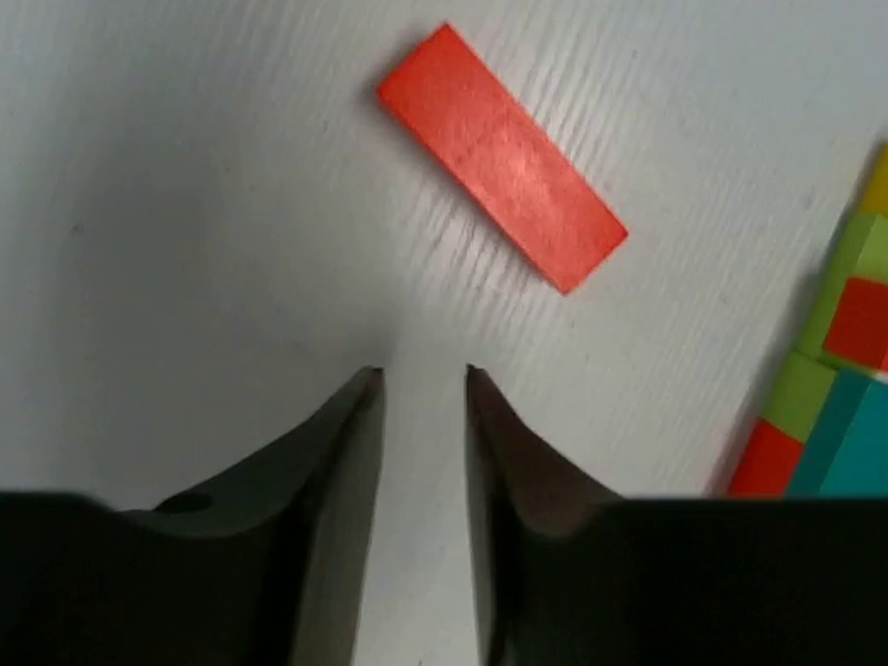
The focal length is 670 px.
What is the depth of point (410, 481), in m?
0.215
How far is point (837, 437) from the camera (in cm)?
19.3
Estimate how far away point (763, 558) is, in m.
0.033
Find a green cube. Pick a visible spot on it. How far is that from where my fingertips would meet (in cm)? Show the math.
Where the fingertips would meet: at (422, 385), depth: about 14.9 cm
Green cube: at (802, 386), depth: about 21.3 cm
Forward = object depth - fingertip depth = 21.3 - 14.9 = 6.4 cm
Right of the fingertips: about 12.0 cm
Down from the fingertips: about 0.8 cm
Distance = sqrt(forward^2 + right^2 + down^2) = sqrt(6.4^2 + 12.0^2 + 0.8^2) = 13.6 cm
